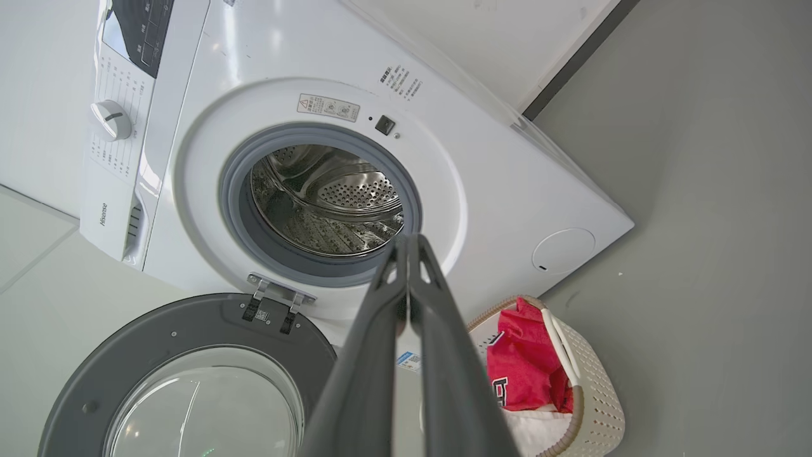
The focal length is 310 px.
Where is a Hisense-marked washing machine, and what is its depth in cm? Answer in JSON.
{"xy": [255, 92], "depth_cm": 41.3}
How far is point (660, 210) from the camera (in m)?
0.547
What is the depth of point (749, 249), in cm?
41.3
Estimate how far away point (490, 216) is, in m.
0.520
